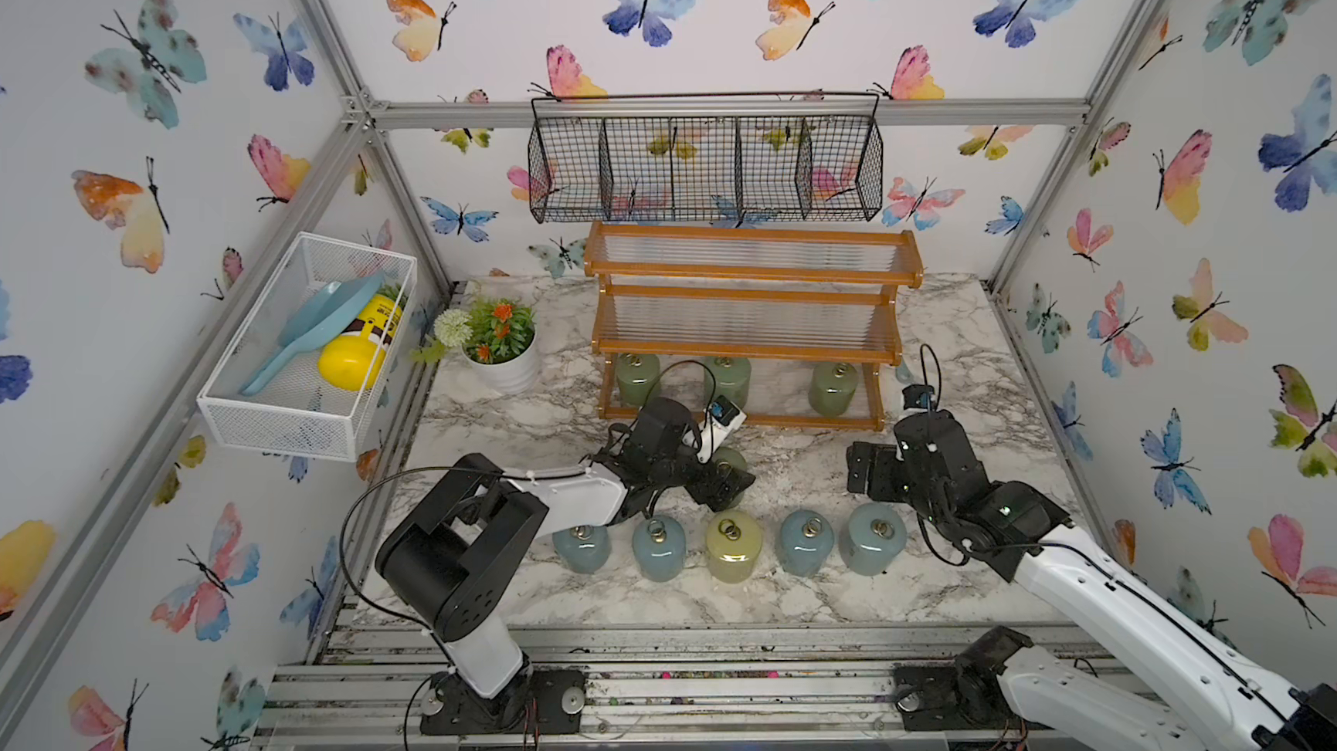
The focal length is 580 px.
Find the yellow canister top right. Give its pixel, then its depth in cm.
(734, 540), 80.1 cm
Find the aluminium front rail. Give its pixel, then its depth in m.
(741, 682), 0.774 m
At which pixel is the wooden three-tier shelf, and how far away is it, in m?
(799, 326), 1.165 m
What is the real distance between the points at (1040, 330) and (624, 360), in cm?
81.0
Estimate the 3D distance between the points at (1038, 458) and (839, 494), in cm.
35.5
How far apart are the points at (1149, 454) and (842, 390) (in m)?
0.448
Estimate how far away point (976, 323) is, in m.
1.178
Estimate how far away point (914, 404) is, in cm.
70.4
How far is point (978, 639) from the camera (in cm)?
69.2
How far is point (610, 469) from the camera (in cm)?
69.0
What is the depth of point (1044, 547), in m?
0.516
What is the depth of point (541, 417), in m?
1.037
